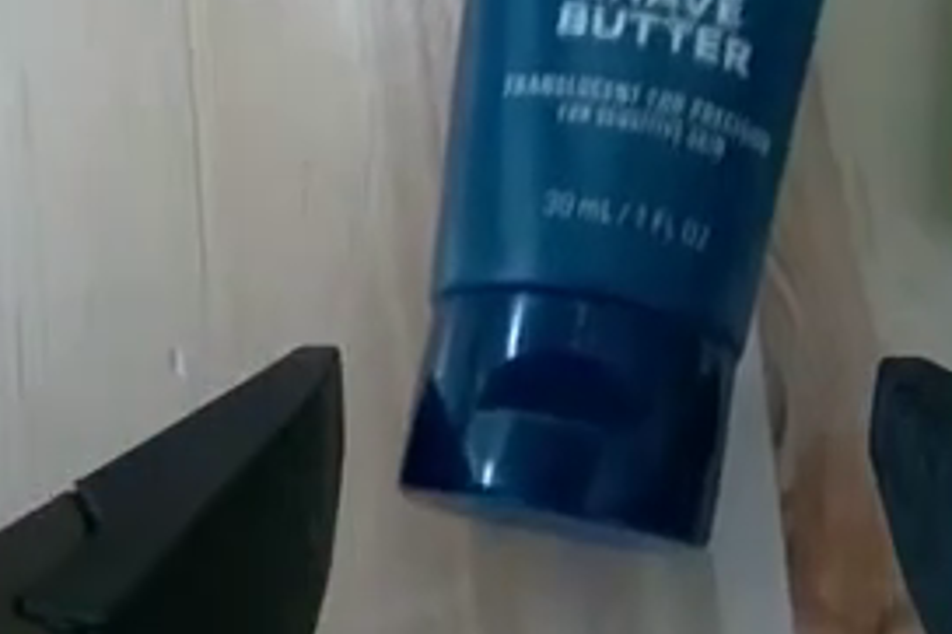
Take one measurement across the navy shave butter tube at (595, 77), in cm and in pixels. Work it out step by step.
Physical size ≈ 3.3 cm
Edge pixels: (459, 50), (792, 117)
Apparent size = sqrt((792 - 459)^2 + (117 - 50)^2) = 340 px
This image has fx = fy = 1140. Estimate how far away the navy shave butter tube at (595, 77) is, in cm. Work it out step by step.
Distance = focal length * physical size / apparent size = 1140 * 3.3 / 340 = 11.1 cm
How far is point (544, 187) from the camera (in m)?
0.10
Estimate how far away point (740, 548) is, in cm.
12.3
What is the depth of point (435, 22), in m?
0.13
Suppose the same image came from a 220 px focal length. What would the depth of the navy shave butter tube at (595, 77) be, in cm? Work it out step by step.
Distance = focal length * physical size / apparent size = 220 * 3.3 / 340 = 2.1 cm
